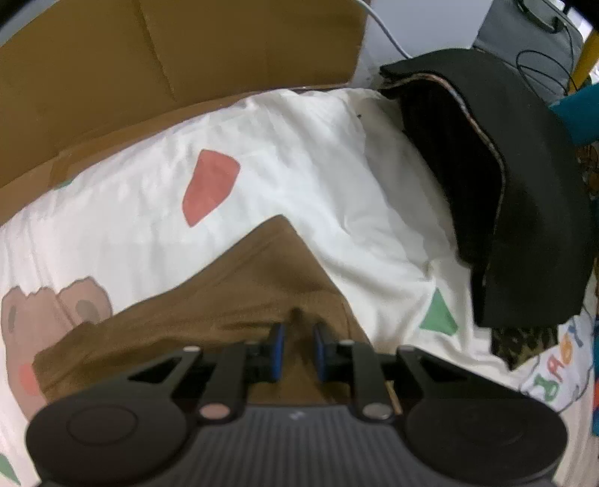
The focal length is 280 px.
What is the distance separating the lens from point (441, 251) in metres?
0.219

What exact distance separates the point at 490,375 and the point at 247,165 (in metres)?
0.297

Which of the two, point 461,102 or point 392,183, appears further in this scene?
point 392,183

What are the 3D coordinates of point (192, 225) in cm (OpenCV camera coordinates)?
(-9.2, -3.3, 22.6)

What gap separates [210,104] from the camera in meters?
0.288

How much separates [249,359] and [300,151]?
206 millimetres

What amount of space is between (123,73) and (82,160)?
130 millimetres

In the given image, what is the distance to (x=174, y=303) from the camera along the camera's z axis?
175 millimetres

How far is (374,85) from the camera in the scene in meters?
0.294

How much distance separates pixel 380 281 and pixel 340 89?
0.768 feet

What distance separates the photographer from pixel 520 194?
5.25 inches

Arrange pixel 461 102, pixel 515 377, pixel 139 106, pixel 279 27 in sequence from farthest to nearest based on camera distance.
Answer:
1. pixel 139 106
2. pixel 279 27
3. pixel 515 377
4. pixel 461 102

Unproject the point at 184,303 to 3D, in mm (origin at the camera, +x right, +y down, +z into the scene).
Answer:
(-79, 27, 176)

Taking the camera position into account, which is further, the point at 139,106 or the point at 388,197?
the point at 139,106

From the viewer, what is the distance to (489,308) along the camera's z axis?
18.1 centimetres

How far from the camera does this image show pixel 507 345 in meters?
0.187

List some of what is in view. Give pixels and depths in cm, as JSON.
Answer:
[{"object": "cream cartoon-print bedsheet", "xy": [299, 175], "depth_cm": 24.0}, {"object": "folded black garment", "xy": [505, 180], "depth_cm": 13.3}, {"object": "brown garment", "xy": [239, 292], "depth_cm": 18.6}, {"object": "cardboard sheet", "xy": [149, 67], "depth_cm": 22.1}]

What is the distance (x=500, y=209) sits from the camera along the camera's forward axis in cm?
14.6
